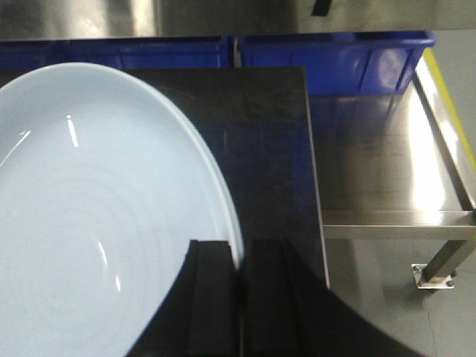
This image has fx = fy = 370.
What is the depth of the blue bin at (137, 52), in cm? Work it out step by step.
True size ≈ 40.2 cm
Edge pixels: (68, 54), (232, 51)
Size in pixels = sqrt((232 - 68)^2 + (54 - 51)^2) = 164 px
Distance = focal length * true size / size in pixels = 370 * 40.2 / 164 = 90.7 cm
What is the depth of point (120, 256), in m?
0.158
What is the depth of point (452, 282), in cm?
103.4
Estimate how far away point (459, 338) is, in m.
1.025
